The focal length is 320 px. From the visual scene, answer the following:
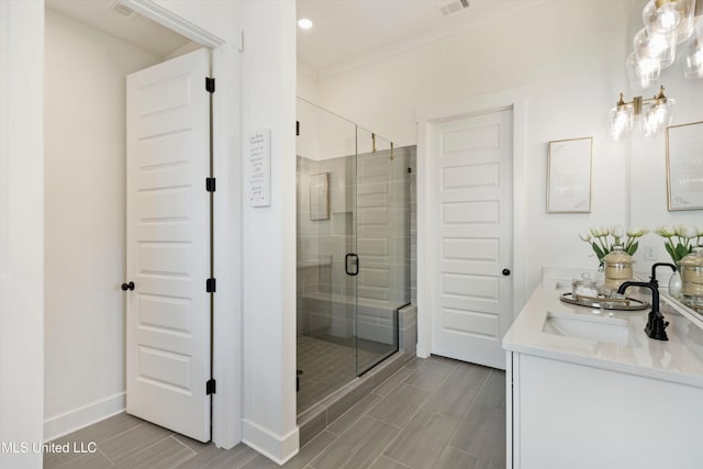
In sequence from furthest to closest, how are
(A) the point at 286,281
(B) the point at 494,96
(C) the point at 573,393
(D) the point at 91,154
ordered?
(B) the point at 494,96 → (D) the point at 91,154 → (A) the point at 286,281 → (C) the point at 573,393

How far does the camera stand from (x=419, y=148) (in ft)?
11.1

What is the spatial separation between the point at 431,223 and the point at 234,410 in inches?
95.0

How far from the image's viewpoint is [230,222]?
2.02 metres

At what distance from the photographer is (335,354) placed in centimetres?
288

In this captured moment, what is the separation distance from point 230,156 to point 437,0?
90.6 inches

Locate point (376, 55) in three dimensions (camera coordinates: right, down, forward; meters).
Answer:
(0.28, -2.02, 3.64)

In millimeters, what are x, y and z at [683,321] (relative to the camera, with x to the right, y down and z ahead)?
(1383, 361, 1343)

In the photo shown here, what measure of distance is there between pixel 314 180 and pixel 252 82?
3.07 feet

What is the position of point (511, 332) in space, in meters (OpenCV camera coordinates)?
(0.66, 0.41, 1.34)

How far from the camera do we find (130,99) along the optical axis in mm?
2379

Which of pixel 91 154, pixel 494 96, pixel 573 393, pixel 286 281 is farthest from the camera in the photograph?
pixel 494 96

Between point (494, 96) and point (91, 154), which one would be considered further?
point (494, 96)

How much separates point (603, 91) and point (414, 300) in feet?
7.99

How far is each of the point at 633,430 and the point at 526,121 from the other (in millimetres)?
2505

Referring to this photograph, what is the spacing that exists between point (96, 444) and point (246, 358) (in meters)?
1.07

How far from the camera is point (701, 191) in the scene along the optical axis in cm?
214

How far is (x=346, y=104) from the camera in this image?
12.9 feet

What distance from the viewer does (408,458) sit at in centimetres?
186

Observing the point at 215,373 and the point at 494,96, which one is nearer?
the point at 215,373

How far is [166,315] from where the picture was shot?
2168 mm

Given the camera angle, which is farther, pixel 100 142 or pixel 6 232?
pixel 100 142

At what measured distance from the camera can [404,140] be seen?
3.54 m
